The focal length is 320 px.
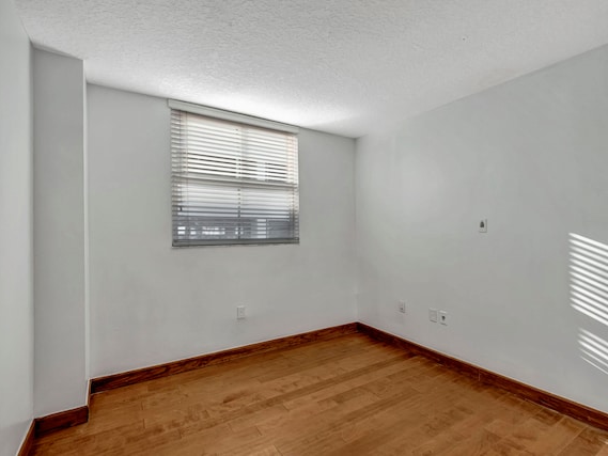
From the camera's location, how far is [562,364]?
2007mm

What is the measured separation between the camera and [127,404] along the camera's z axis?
225 cm

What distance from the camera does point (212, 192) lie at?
291 cm

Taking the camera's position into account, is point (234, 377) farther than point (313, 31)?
Yes

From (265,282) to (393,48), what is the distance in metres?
2.29

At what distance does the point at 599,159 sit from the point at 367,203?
2117 mm

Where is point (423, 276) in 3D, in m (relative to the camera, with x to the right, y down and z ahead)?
(1.15, 0.46, 2.98)

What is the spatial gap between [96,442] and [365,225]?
9.65 ft

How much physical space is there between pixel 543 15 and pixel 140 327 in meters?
3.35

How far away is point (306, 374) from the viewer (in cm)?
265

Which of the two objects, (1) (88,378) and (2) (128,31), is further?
(1) (88,378)

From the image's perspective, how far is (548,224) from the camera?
2096 mm

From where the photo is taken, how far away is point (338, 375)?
261cm

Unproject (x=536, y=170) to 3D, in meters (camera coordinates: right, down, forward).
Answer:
(1.65, -0.41, 2.16)

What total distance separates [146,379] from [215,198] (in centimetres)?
160

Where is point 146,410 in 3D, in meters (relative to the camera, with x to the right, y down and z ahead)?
(-1.05, 1.22, 2.16)

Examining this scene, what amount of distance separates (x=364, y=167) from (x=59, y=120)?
110 inches

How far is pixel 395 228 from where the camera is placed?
3.30m

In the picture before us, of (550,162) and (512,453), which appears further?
(550,162)

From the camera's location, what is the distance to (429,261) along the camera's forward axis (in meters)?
2.93

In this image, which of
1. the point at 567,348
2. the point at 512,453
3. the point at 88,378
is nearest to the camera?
the point at 512,453

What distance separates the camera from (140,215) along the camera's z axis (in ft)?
8.55

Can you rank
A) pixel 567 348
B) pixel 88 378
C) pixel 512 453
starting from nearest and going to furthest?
pixel 512 453, pixel 567 348, pixel 88 378
